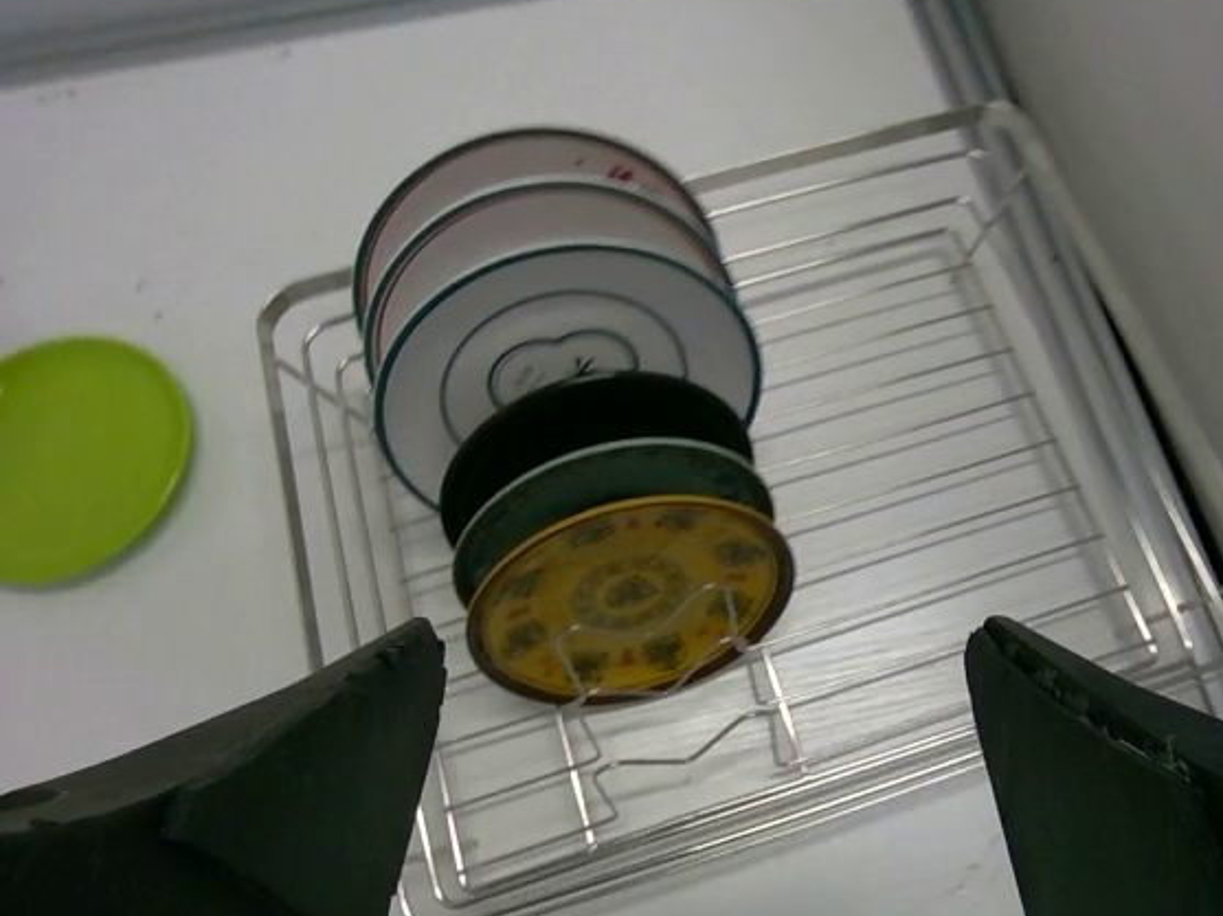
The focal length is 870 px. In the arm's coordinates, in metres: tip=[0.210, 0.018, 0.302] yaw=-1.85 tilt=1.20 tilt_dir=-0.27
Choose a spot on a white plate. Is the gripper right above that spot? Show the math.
White plate: pixel (558, 313)
Where the gripper would land: (721, 760)
Offset right in the picture ~ -0.067 m
Offset up in the picture ~ 0.178 m
Picture right, in the arm's axes = (cos(yaw), sin(yaw)) = (cos(-1.85), sin(-1.85)) = (-0.276, -0.961)
Picture up, in the arm's axes = (-sin(yaw), cos(yaw)) = (0.961, -0.276)
Move = offset right * picture right + offset up * picture up = -0.067 * (-0.276, -0.961) + 0.178 * (0.961, -0.276) = (0.190, 0.015) m
Target = tip + move = (0.210, 0.018) + (0.190, 0.015) = (0.400, 0.033) m
Distance to move = sqrt(0.190**2 + 0.015**2) = 0.191 m
Lined up (within 0.02 m)? 0.191 >= 0.02, so no
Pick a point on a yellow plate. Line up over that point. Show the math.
Yellow plate: pixel (655, 581)
Where the gripper would land: (721, 760)
Offset right in the picture ~ -0.028 m
Offset up in the picture ~ 0.072 m
Picture right, in the arm's axes = (cos(yaw), sin(yaw)) = (cos(-1.85), sin(-1.85)) = (-0.276, -0.961)
Picture up, in the arm's axes = (-sin(yaw), cos(yaw)) = (0.961, -0.276)
Move = offset right * picture right + offset up * picture up = -0.028 * (-0.276, -0.961) + 0.072 * (0.961, -0.276) = (0.077, 0.007) m
Target = tip + move = (0.210, 0.018) + (0.077, 0.007) = (0.287, 0.025) m
Distance to move = sqrt(0.077**2 + 0.007**2) = 0.077 m
Already lined up (within 0.02 m)? 0.077 >= 0.02, so no
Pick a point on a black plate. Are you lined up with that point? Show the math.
Black plate: pixel (563, 418)
Where the gripper would land: (721, 760)
Offset right in the picture ~ -0.063 m
Offset up in the picture ~ 0.129 m
Picture right, in the arm's axes = (cos(yaw), sin(yaw)) = (cos(-1.85), sin(-1.85)) = (-0.276, -0.961)
Picture up, in the arm's axes = (-sin(yaw), cos(yaw)) = (0.961, -0.276)
Move = offset right * picture right + offset up * picture up = -0.063 * (-0.276, -0.961) + 0.129 * (0.961, -0.276) = (0.141, 0.025) m
Target = tip + move = (0.210, 0.018) + (0.141, 0.025) = (0.351, 0.043) m
Distance to move = sqrt(0.141**2 + 0.025**2) = 0.143 m
Lined up (within 0.02 m)? 0.143 >= 0.02, so no
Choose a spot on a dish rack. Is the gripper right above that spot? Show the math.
Dish rack: pixel (958, 460)
Where the gripper would land: (721, 760)
Offset right in the picture ~ 0.138 m
Offset up in the picture ~ 0.163 m
Picture right, in the arm's axes = (cos(yaw), sin(yaw)) = (cos(-1.85), sin(-1.85)) = (-0.276, -0.961)
Picture up, in the arm's axes = (-sin(yaw), cos(yaw)) = (0.961, -0.276)
Move = offset right * picture right + offset up * picture up = 0.138 * (-0.276, -0.961) + 0.163 * (0.961, -0.276) = (0.119, -0.178) m
Target = tip + move = (0.210, 0.018) + (0.119, -0.178) = (0.329, -0.160) m
Distance to move = sqrt(0.119**2 + (-0.178)**2) = 0.214 m
Lined up (within 0.02 m)? 0.214 >= 0.02, so no
